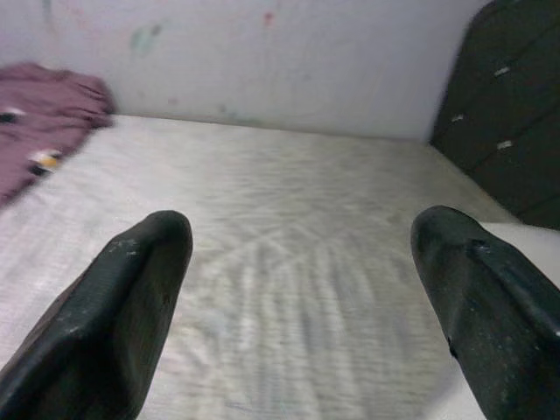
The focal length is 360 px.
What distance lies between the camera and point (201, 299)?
613 millimetres

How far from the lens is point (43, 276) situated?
61.5 centimetres

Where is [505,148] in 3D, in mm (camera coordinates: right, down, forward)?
(632, -178, 996)

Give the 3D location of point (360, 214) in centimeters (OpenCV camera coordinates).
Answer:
(19.8, 1.0, 90.2)

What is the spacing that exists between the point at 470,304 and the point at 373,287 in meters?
0.641

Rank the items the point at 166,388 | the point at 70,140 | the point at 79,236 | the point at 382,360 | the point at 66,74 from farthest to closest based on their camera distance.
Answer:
the point at 66,74 → the point at 70,140 → the point at 79,236 → the point at 382,360 → the point at 166,388

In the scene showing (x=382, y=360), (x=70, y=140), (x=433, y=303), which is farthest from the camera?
(x=70, y=140)

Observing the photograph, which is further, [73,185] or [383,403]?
[73,185]

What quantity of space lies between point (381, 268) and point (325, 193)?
0.978 feet

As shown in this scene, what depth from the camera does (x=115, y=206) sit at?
32.04 inches

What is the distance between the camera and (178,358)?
1.690ft

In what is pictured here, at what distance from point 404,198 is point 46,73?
4.048ft

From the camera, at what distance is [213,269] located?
0.680 m

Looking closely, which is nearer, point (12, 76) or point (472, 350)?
point (472, 350)

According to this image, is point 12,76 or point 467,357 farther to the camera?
point 12,76

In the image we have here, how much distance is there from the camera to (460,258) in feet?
0.250

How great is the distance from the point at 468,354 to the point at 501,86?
1192 mm

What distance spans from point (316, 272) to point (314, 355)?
0.622 ft

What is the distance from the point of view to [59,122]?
3.482 feet

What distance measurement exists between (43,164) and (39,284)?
0.444 meters

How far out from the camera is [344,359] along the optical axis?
0.544m

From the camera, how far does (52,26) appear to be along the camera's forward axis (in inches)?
45.74

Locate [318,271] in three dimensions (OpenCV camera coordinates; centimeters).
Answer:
(7.1, 12.1, 70.7)
